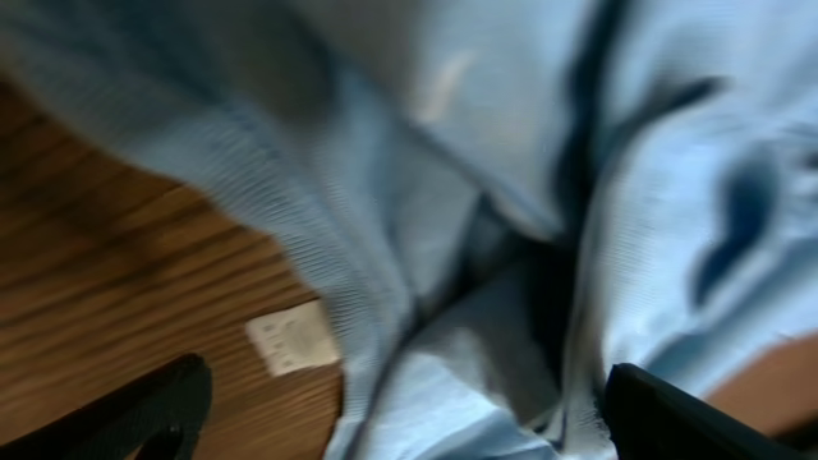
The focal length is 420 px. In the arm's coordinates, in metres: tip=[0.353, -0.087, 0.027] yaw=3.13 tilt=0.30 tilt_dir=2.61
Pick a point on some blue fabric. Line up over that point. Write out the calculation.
Blue fabric: pixel (432, 136)
Going straight down, the gripper lands at: (380, 291)
Offset right in the picture: about 0.011 m
Offset up in the picture: about 0.047 m
Picture right, in the arm's axes = (cos(yaw), sin(yaw)) = (cos(3.13), sin(3.13)) = (-1.000, 0.012)
Picture up, in the arm's axes = (-sin(yaw), cos(yaw)) = (-0.012, -1.000)
Move = offset right * picture right + offset up * picture up = 0.011 * (-1.000, 0.012) + 0.047 * (-0.012, -1.000) = (-0.012, -0.047) m
Goal = tip + move = (0.353, -0.087) + (-0.012, -0.047) = (0.341, -0.134) m
Distance to move = sqrt((-0.012)^2 + (-0.047)^2) = 0.049 m
Lined up already (within 0.02 m)? 0.049 >= 0.02, so no
